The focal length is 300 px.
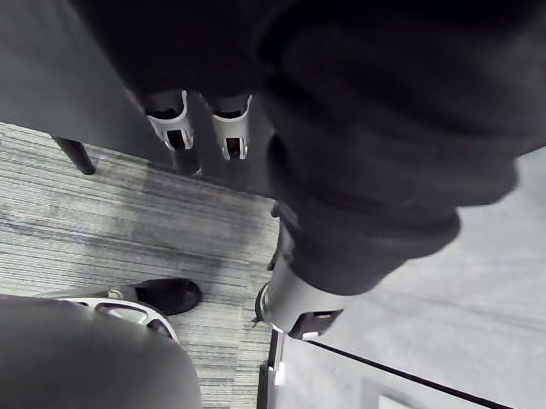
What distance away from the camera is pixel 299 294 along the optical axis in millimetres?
112

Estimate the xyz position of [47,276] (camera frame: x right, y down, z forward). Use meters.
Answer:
(-0.391, 0.126, 0.516)

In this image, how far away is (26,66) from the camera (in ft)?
0.82

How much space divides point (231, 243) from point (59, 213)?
0.32m

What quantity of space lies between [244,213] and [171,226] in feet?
0.51

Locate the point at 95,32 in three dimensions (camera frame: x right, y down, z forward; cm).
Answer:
(-3.7, -3.6, 6.5)

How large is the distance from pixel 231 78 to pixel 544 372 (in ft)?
1.03

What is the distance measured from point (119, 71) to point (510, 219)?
1.067ft

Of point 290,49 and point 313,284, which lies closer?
point 290,49

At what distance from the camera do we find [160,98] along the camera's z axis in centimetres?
10.7

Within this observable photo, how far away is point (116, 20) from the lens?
59mm

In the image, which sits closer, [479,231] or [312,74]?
[312,74]

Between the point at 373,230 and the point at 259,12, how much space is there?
0.168 ft

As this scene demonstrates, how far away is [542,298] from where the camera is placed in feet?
0.78

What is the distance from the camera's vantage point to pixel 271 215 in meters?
0.69

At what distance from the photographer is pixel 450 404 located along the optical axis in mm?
283

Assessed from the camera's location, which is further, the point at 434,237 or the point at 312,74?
the point at 434,237

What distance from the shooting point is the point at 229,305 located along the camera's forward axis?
61.8 cm

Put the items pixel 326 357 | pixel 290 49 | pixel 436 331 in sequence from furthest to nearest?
pixel 326 357
pixel 436 331
pixel 290 49

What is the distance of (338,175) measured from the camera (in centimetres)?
6.3

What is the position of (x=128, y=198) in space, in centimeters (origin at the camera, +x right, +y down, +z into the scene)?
(-28.1, -1.2, 58.6)

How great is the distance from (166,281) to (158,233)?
9.6cm

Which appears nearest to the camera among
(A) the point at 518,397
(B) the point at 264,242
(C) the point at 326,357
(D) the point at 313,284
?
(D) the point at 313,284
